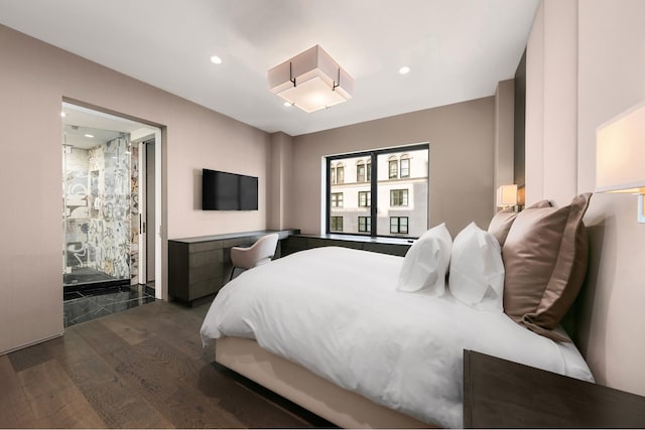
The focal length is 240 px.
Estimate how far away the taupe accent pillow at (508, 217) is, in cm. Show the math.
Opposite edges: (497, 240), (550, 200)
True size ≈ 42.0 cm
Apparent size = sqrt((550 - 497)^2 + (240 - 200)^2) = 66 px
Distance = focal length * true size / apparent size = 240 * 42.0 / 66 = 152.7 cm
